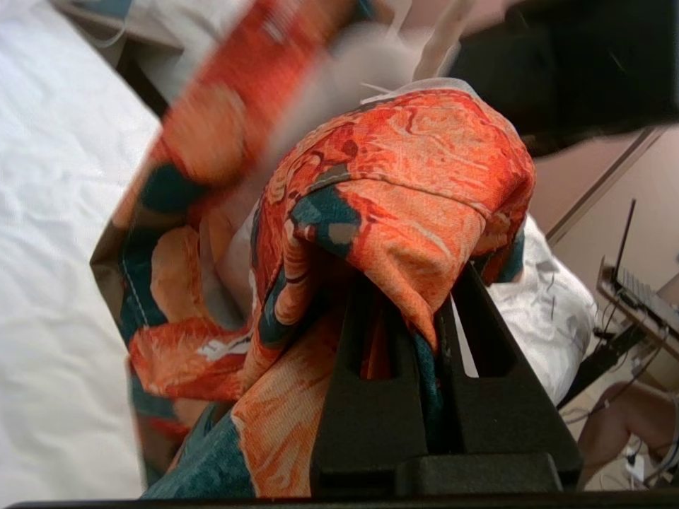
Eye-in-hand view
(1) Work out how far point (x=137, y=59) is from point (x=175, y=76). [millimetres] No need to be exact.
Solution: 127 mm
(2) Work out how far point (x=19, y=252) is from point (x=632, y=295). [millimetres] No need to be exact.
Solution: 1255 mm
(3) Work out how far point (x=127, y=471) is from point (x=542, y=362). [millimetres] No need to be exact.
Solution: 896 mm
(4) Point (x=70, y=381) is how far from the camera in millimetres? No need to be exact.
Solution: 419 mm
(5) Could you figure out which of point (x=127, y=471) and point (x=19, y=252) is farther away?
Solution: Point (x=19, y=252)
